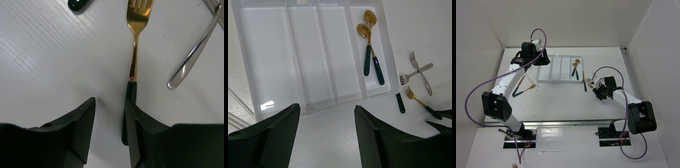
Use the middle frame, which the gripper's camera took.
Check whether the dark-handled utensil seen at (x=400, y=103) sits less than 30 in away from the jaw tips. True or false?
True.
